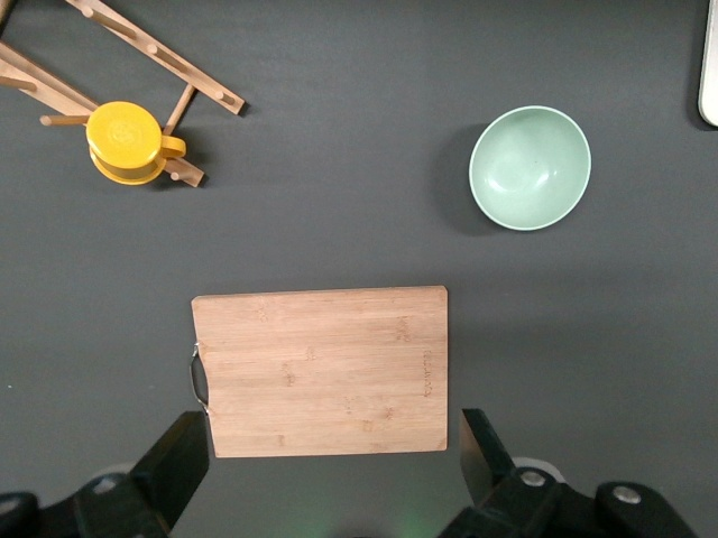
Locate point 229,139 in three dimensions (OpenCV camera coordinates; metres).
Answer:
(-0.161, -0.163, 0.526)

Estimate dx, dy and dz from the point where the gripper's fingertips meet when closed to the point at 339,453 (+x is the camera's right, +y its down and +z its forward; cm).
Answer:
(-2.2, 19.2, 44.9)

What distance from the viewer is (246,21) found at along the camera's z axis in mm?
495

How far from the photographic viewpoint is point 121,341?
0.590 metres

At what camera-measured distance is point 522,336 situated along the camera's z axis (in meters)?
0.583

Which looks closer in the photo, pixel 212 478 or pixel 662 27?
pixel 662 27

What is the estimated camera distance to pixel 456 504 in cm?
64.8

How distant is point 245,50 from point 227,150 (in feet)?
0.380

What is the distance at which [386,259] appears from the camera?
56.0 centimetres

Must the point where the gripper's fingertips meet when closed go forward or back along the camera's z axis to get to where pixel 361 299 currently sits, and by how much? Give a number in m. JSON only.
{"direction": "forward", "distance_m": 0.395}

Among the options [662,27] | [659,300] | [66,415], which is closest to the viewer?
[662,27]

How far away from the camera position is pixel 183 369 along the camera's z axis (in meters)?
0.599

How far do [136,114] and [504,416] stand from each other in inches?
23.10

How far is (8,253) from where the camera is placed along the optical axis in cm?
56.2

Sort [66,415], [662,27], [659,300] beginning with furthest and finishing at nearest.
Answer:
1. [66,415]
2. [659,300]
3. [662,27]

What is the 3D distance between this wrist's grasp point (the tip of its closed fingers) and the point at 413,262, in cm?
41.1

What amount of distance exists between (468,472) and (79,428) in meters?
0.675

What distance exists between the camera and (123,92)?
0.513 m

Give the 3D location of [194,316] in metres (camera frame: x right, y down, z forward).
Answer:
(-0.219, 0.056, 0.567)

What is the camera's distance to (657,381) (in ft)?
1.960

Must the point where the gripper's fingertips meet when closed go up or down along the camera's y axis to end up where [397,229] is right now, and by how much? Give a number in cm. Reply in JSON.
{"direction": "up", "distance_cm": 11.8}

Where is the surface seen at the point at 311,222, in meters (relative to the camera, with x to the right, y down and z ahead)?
(-0.064, -0.065, 0.550)

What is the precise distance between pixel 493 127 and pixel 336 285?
267 mm

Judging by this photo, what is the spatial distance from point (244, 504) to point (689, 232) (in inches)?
28.53

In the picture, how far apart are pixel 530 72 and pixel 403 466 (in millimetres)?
551

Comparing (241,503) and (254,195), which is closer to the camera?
(254,195)

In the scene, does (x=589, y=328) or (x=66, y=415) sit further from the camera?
(x=66, y=415)
